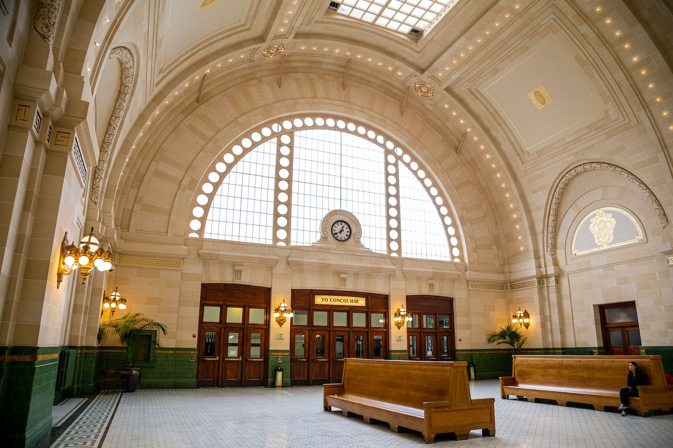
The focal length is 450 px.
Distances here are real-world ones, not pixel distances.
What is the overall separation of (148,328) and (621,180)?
18.9 metres

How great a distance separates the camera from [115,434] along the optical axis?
320 inches

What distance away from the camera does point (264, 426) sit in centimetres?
902

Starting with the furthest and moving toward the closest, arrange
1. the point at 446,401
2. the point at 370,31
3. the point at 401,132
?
the point at 401,132, the point at 370,31, the point at 446,401

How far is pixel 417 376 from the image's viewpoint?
899 centimetres

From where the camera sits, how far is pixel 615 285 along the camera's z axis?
1802 cm

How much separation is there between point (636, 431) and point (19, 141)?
11.4 m

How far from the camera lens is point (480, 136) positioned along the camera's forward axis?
2192 centimetres

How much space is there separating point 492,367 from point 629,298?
685 centimetres

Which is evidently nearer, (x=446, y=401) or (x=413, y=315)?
(x=446, y=401)

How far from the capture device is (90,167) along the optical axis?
9.52m

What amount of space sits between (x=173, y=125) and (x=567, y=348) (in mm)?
19108

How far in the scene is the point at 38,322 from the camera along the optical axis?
6.61 m

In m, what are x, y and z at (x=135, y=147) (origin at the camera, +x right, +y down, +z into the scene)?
(-7.24, -2.75, 16.33)

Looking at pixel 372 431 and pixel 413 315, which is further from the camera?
pixel 413 315

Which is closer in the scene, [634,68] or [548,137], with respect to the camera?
[634,68]

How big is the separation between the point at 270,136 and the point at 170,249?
6603 mm

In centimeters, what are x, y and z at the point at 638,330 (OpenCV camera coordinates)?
(1150, 406, 1727)

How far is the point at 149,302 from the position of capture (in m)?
16.4

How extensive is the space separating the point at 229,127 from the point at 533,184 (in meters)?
14.2

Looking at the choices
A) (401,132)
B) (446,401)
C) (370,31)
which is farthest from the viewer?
(401,132)

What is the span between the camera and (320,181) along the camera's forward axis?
20469mm

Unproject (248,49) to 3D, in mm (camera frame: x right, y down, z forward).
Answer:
(-3372, -6703, 17359)
